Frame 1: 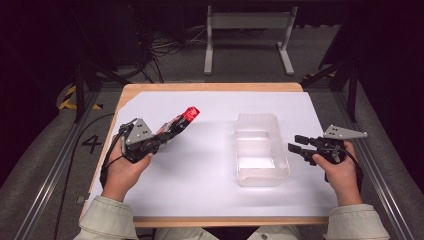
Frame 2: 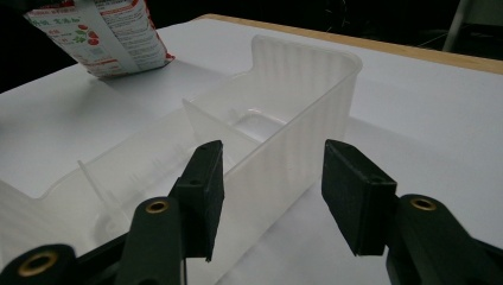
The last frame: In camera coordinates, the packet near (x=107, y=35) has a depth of 15 inches.
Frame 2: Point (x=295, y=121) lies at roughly 6 inches from the camera.
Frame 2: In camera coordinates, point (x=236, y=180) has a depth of 5 inches.
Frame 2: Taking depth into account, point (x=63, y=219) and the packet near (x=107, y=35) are 11 inches apart.
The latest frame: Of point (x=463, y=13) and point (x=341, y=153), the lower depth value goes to point (x=341, y=153).
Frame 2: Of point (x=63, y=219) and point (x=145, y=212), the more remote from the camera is point (x=63, y=219).
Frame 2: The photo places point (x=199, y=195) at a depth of 3 inches.
